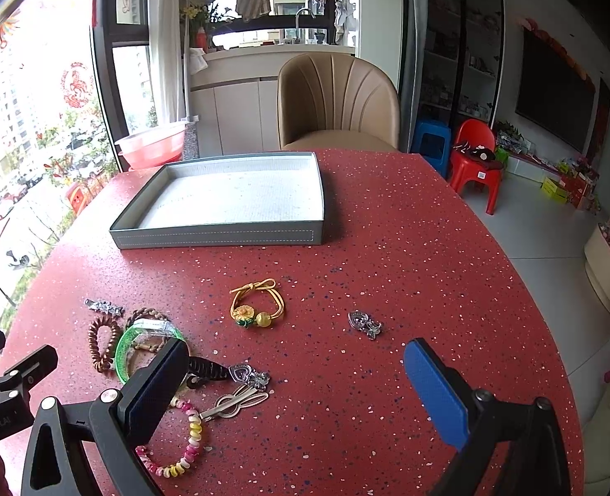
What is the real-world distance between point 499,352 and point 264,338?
24.1cm

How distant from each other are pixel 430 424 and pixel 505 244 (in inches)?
60.22

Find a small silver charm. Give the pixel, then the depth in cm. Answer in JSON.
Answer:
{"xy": [364, 324], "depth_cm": 21.6}

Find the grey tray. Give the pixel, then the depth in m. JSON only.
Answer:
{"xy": [219, 236], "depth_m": 0.286}

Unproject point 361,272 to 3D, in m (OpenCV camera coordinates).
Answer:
(0.061, 0.025, 0.271)

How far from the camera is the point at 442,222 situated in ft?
1.16

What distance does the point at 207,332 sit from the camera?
8.36 inches

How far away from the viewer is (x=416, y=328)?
218mm

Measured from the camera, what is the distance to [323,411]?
0.535ft

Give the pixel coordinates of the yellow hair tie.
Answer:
(257,306)

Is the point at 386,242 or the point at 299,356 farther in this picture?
the point at 386,242

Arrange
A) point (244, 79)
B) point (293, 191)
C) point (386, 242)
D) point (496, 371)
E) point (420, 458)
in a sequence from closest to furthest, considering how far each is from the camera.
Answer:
1. point (420, 458)
2. point (496, 371)
3. point (386, 242)
4. point (293, 191)
5. point (244, 79)

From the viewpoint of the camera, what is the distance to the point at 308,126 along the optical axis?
1.02 meters

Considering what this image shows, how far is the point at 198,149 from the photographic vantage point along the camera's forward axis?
1447 millimetres

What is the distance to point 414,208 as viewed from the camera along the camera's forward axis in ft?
1.22

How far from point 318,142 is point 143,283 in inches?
33.03

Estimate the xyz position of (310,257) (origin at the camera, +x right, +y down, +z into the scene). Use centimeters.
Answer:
(0.6, 1.1, 28.6)

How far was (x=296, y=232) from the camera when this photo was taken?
286 mm

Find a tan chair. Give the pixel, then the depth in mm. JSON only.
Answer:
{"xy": [337, 105], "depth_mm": 1025}

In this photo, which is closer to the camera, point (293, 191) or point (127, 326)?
point (127, 326)

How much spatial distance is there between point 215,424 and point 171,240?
0.22 meters

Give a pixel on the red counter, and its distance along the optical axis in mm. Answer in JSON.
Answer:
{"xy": [385, 242], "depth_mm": 308}
